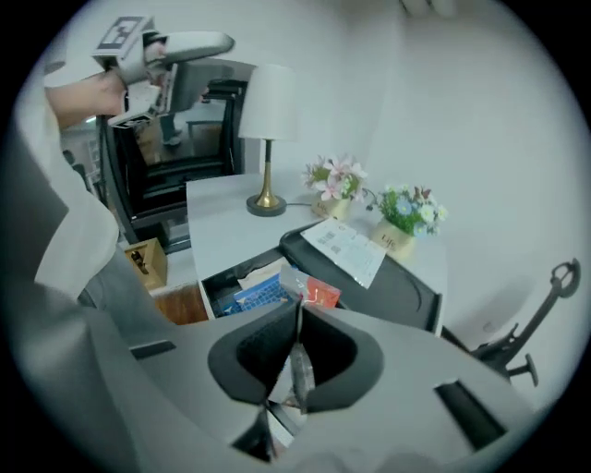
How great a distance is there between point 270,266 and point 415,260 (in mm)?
407

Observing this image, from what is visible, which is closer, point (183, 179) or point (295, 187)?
point (295, 187)

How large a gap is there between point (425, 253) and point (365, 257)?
1.215ft

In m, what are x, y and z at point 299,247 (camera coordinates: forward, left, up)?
(0.209, -0.004, -0.020)

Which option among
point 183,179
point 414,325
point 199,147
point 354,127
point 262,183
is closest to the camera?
point 414,325

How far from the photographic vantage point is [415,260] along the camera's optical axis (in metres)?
0.328

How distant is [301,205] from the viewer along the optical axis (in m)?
0.493

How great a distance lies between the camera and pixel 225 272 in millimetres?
174

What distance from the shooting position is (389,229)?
1.043ft

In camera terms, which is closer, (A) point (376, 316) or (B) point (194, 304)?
(A) point (376, 316)

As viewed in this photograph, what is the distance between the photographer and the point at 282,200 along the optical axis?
45.3 cm

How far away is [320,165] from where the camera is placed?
360 mm

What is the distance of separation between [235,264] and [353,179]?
351 mm

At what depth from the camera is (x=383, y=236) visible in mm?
331

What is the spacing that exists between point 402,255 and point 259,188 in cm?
56.9

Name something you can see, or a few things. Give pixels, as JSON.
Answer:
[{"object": "small packet", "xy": [308, 292]}]

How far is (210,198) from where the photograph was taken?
453mm

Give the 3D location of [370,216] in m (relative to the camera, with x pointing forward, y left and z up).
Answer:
(0.513, -0.294, 0.070)
